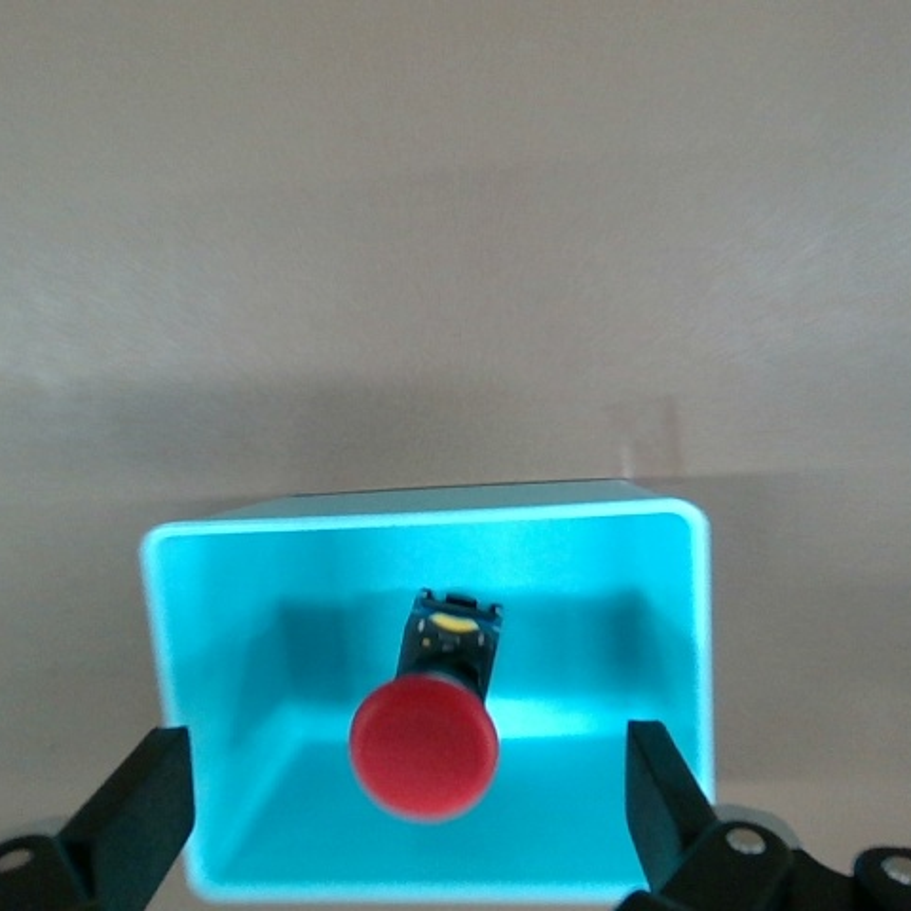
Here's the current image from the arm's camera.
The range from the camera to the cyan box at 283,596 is 10.3 in.
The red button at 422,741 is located 0.7 in from the end effector's fingertips.
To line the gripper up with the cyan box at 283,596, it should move 2.1 in to the left and 0.3 in up.
